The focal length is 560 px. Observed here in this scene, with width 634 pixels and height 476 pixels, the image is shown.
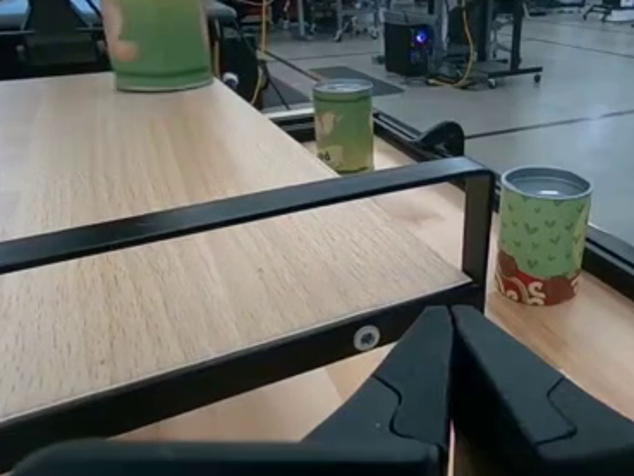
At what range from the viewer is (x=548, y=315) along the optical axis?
36.1 centimetres

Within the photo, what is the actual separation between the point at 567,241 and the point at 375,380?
337mm

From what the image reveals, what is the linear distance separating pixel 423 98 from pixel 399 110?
42.0 centimetres

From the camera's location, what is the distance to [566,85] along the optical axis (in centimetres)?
492.7

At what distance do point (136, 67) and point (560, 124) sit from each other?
4.089 m

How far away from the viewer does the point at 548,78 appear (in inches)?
204.76

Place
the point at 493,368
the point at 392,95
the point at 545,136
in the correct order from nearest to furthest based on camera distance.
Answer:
the point at 493,368
the point at 545,136
the point at 392,95

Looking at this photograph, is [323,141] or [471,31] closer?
[323,141]

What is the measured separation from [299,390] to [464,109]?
4.477m

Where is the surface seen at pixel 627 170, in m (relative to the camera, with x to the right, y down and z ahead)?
(1.858, -0.403, 3.102)

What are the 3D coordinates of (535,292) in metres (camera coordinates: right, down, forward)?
(0.156, 0.039, 0.381)

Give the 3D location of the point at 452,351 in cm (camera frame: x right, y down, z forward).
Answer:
(2.1, 1.7, 8.4)

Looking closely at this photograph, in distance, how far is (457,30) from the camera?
211.97 inches

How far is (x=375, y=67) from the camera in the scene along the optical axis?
575.2 cm

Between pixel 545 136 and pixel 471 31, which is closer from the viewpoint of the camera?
pixel 545 136

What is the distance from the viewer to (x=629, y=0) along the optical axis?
596.1 cm

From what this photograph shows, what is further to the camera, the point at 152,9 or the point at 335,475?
the point at 152,9

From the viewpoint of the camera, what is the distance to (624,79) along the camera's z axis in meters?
4.975

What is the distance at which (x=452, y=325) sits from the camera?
92mm

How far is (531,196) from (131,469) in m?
0.353

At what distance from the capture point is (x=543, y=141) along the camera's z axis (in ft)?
11.829

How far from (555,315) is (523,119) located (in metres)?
4.127

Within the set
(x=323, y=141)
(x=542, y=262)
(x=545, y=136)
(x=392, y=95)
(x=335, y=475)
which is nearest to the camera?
(x=335, y=475)
